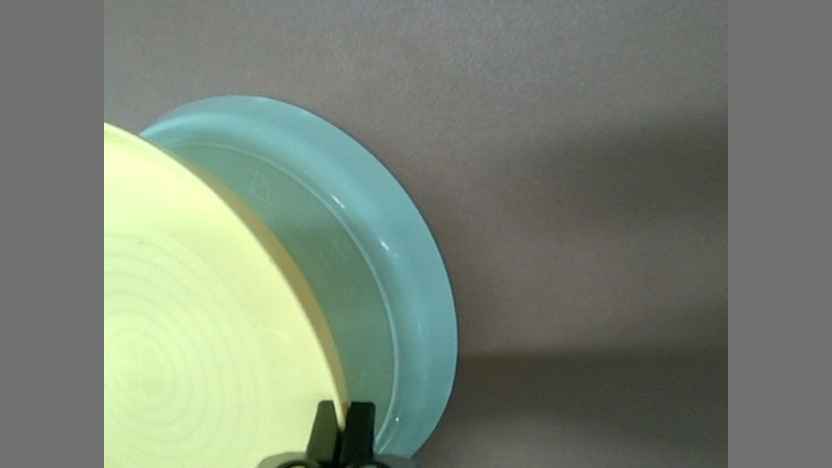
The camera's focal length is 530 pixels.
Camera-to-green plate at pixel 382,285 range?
Maybe 195 mm.
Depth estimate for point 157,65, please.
Around 208 mm.
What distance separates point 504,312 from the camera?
It's about 188 mm away.
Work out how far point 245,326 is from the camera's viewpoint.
I'd say 170 mm.
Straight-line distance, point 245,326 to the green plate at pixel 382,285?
Close to 51 mm.
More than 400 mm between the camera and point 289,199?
no
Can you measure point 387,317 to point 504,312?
It's about 43 mm.
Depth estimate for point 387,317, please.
198 mm.
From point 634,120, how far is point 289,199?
My estimate is 121 mm.
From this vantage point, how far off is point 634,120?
I'd estimate 161 mm.
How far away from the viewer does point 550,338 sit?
The depth is 185 mm.
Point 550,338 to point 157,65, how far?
Best guess: 186 mm.
